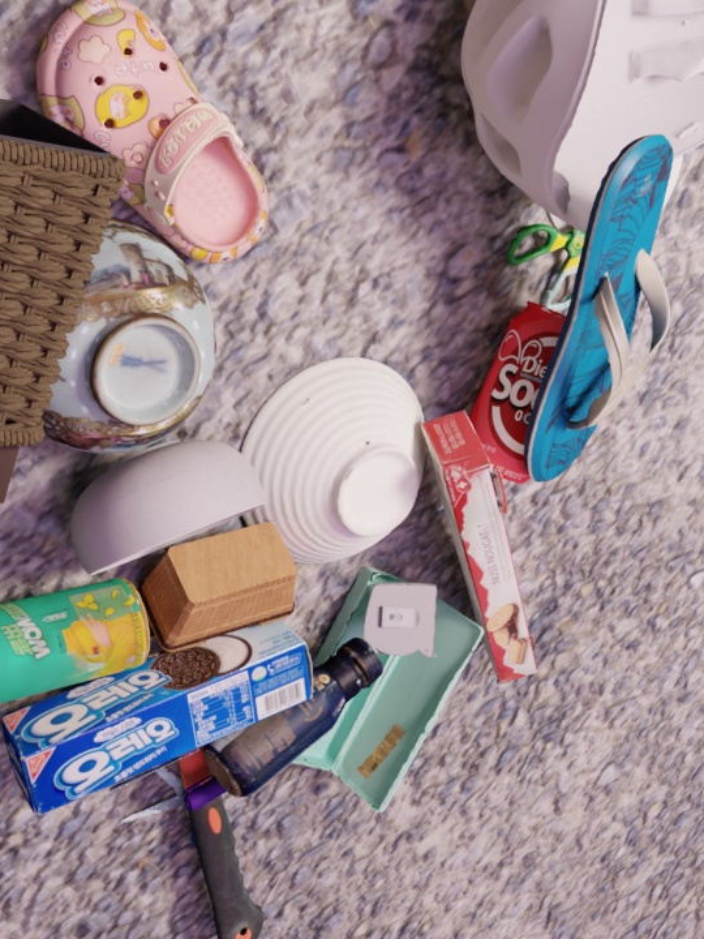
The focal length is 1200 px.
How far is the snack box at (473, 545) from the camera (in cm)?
101.1
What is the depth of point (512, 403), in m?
0.969
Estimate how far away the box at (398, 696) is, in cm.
102.9
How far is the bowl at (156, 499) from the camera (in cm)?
82.8
